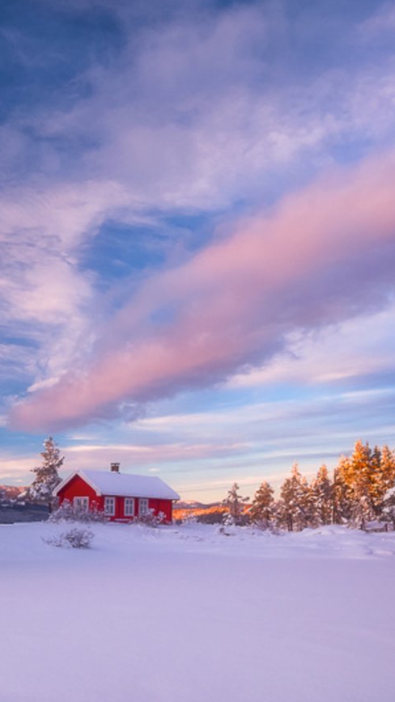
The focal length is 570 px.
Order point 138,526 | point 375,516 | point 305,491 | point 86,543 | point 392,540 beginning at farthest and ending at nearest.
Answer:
point 305,491
point 375,516
point 138,526
point 392,540
point 86,543

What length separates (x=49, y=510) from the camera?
165 feet

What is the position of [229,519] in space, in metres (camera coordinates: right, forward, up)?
(3.00, 53.18, -15.83)

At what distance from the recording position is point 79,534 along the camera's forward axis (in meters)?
18.5

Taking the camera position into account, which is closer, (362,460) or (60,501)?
(60,501)

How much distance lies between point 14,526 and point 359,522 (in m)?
24.3

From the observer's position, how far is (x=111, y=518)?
1689 inches

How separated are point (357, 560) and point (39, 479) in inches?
1520

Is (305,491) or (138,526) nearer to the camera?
(138,526)

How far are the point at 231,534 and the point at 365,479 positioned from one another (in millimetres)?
28474

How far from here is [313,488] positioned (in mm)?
68319

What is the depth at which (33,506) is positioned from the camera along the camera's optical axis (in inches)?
2134

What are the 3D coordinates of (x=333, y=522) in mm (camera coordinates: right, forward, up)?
(16194, 67333, -20420)

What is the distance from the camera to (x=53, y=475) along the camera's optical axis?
50389mm

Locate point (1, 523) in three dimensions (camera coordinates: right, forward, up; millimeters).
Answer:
(-12737, 36765, -11211)

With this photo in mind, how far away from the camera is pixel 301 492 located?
6384 cm

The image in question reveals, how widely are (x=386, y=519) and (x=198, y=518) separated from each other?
17901mm

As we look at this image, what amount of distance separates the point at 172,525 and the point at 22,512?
43.7 feet

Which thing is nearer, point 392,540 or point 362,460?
point 392,540

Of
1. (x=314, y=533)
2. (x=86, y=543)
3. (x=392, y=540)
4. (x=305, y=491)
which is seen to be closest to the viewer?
(x=86, y=543)

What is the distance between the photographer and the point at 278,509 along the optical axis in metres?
63.2

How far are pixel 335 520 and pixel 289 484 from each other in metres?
7.22

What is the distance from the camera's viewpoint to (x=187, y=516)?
163 feet
